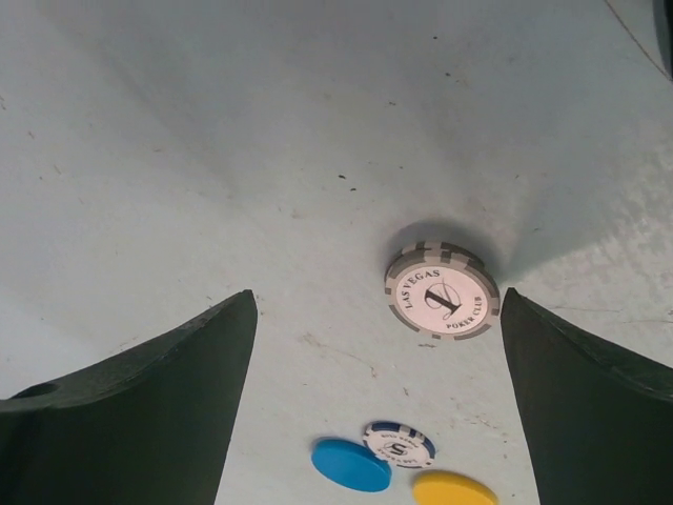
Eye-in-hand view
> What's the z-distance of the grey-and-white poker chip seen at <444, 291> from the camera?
Roughly 0.151 metres.
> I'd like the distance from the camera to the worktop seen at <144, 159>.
It's roughly 0.176 metres from the lens.
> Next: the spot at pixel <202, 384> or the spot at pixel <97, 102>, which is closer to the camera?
The spot at pixel <202, 384> is nearer.
